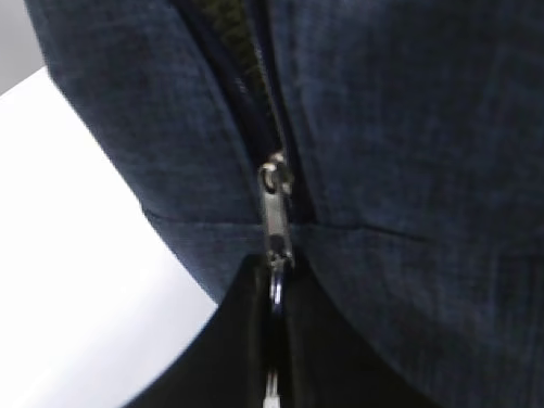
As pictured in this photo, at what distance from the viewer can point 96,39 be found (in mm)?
97

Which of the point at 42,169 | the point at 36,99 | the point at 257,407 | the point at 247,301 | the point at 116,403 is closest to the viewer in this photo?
the point at 257,407

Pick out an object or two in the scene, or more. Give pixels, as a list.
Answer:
- zipper (274, 178)

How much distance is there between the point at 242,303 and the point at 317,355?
2.0 centimetres

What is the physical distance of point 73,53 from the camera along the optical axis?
3.92 inches

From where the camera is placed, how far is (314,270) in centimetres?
11.7

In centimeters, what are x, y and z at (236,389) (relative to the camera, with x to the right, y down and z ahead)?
(-0.5, 2.4, 7.1)

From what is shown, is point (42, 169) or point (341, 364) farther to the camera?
point (42, 169)

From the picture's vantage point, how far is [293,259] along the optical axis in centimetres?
11.2

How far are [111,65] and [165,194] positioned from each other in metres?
0.033

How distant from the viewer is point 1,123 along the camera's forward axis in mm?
547

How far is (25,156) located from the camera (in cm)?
45.4

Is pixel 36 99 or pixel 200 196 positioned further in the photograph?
pixel 36 99

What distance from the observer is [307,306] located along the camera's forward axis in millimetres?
94

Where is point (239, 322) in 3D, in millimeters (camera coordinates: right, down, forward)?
(-5, 19, 89)

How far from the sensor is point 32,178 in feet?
1.368

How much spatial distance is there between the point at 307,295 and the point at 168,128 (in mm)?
44
